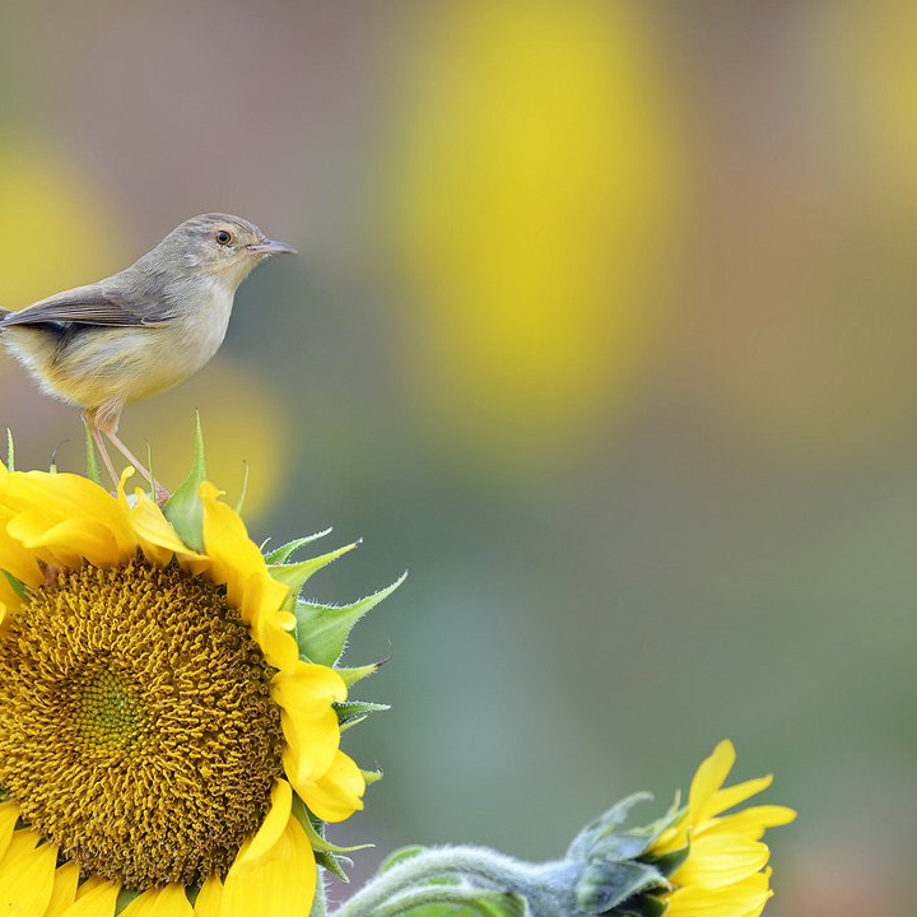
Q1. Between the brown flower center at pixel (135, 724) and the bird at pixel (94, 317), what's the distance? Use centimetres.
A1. Looks like 10.0 cm.

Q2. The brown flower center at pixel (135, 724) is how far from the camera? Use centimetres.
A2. Around 49.3 cm.

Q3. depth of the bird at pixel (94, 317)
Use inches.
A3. Its depth is about 19.9 in.

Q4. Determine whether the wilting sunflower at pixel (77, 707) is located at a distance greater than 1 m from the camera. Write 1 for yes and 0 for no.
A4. 0

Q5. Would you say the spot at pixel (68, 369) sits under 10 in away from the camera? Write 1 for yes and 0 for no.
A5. 0

